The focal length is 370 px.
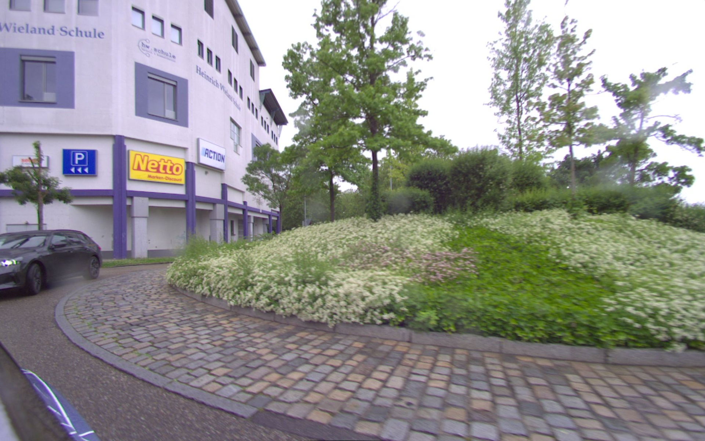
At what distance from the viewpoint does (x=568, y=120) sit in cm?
857

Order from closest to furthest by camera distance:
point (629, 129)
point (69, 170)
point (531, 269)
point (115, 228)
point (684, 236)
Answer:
1. point (531, 269)
2. point (684, 236)
3. point (629, 129)
4. point (69, 170)
5. point (115, 228)

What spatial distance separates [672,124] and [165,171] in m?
27.3

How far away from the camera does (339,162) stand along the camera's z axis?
44.7ft

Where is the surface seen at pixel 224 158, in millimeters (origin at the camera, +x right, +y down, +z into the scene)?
(-10648, -5098, 31948)

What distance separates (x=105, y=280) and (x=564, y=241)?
9288 millimetres

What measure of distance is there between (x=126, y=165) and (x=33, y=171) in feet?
17.0

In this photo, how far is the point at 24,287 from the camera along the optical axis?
7940 millimetres

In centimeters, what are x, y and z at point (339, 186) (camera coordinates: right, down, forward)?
(-30, -128, 1451)

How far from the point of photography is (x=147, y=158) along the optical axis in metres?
25.1

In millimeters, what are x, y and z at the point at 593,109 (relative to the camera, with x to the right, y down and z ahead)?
(5548, -2387, 8228)

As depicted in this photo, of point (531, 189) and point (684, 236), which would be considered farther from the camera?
point (531, 189)

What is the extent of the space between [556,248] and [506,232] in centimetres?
111

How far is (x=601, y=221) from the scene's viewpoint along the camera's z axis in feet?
23.7

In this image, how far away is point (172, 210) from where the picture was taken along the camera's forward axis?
28546 millimetres

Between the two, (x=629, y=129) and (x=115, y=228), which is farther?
(x=115, y=228)

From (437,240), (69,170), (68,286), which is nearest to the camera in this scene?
(437,240)

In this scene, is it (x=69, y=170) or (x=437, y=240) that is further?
(x=69, y=170)

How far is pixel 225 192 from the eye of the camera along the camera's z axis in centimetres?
3245

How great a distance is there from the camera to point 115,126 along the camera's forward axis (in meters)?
23.5

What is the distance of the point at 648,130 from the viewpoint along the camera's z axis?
11.4 m

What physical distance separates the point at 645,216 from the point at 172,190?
87.3 ft

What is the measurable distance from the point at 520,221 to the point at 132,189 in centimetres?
2424
